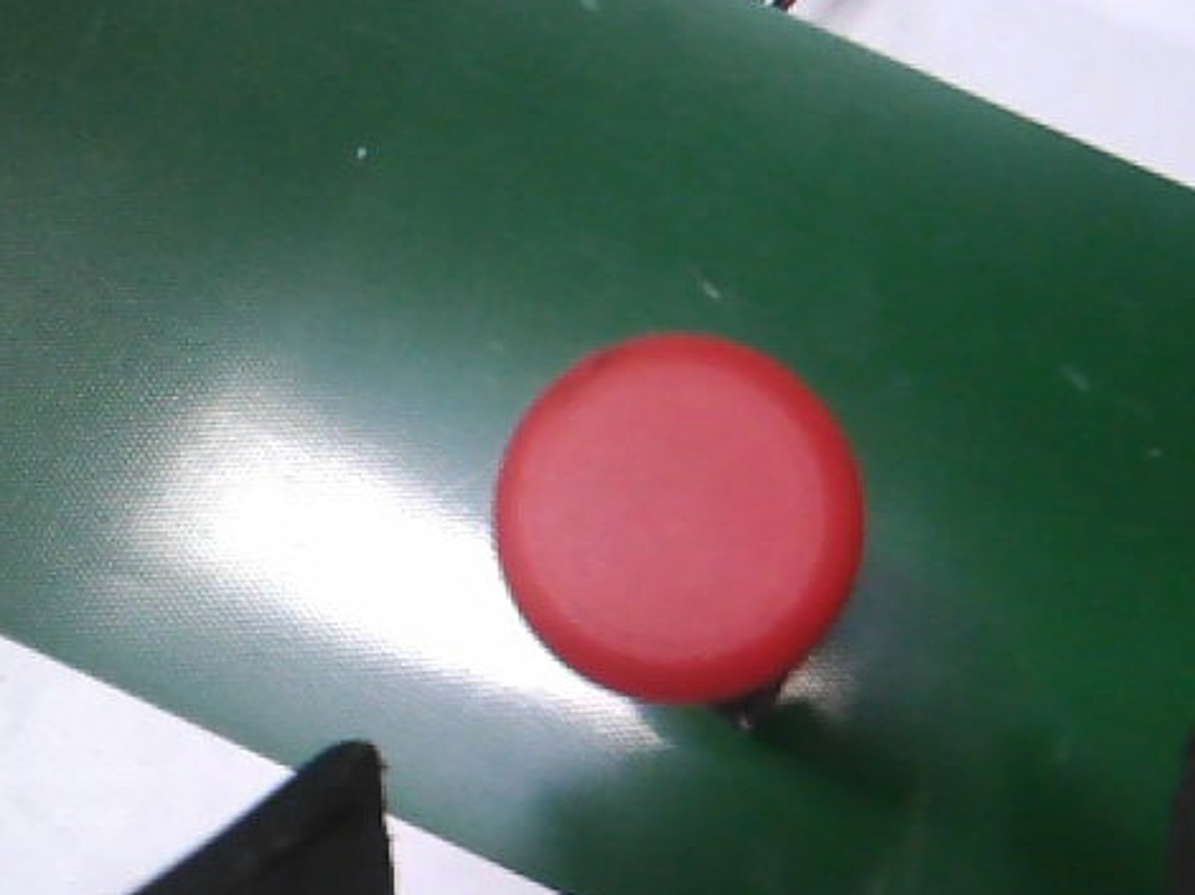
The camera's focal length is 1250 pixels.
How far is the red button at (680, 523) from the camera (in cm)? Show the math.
Physical size ≈ 3.1 cm
Endpoints: (680, 334), (680, 700)
Size in pixels = 700 − 334 = 366 px
Distance = focal length × physical size ÷ size in pixels = 1250 × 3.1 ÷ 366 = 10.6 cm
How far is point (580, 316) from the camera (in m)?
0.208
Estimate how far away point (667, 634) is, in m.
0.100
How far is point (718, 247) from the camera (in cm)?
21.1
